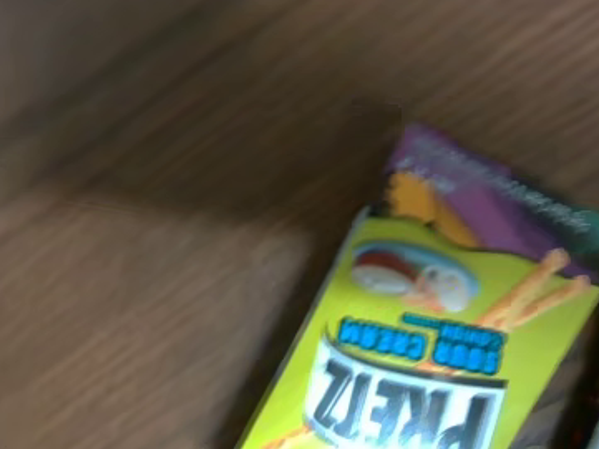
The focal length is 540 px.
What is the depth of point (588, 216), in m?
0.169
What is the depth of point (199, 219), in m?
0.212
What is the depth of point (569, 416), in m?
0.198
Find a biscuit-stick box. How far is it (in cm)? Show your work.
Position in the image: (462, 294)
Edge pixels: (312, 308), (520, 425)
Apparent size = sqrt((520 - 312)**2 + (425 - 308)**2) = 239 px
Physical size ~ 7.9 cm
Distance = focal length * physical size / apparent size = 540 * 7.9 / 239 = 17.8 cm
